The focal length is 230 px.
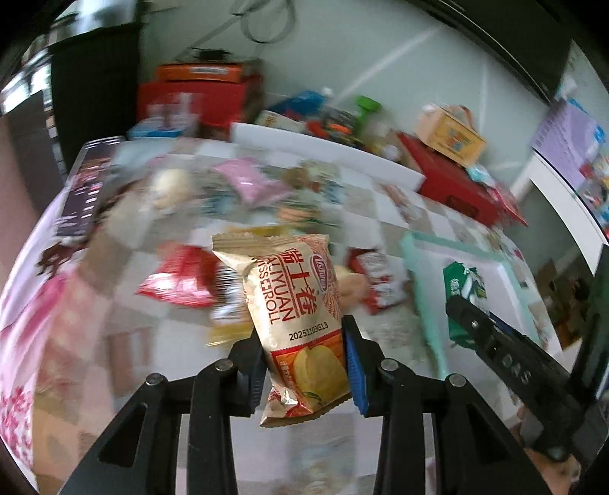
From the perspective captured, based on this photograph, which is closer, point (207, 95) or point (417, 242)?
point (417, 242)

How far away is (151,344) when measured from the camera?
168 millimetres

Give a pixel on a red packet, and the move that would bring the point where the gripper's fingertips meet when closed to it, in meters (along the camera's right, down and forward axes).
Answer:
(179, 282), offset (-0.095, -0.019, 0.030)

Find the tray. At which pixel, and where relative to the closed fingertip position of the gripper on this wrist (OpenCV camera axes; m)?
[418, 272], offset (0.144, -0.021, 0.136)

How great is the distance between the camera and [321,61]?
488 mm

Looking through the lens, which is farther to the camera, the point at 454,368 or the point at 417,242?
the point at 417,242

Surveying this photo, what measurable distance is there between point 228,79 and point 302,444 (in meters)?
0.64

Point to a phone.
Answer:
(84, 190)

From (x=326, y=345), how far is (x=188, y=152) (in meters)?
0.38

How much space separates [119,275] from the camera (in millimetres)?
188

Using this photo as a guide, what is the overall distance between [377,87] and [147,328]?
2.556ft

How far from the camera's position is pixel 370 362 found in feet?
0.26

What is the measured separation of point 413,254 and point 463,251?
15.0cm

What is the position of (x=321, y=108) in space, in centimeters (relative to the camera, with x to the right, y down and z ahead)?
(5.3, -45.8, 59.1)

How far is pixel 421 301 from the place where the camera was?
254mm

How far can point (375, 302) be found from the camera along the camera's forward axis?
0.762 feet

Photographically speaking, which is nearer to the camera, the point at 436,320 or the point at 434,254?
the point at 436,320

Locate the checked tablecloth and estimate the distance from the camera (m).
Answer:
(114,305), 0.170 m

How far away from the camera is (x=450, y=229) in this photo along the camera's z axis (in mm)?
397

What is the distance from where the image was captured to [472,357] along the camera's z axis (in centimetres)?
23.5

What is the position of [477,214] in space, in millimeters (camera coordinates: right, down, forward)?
(518, -142, 546)
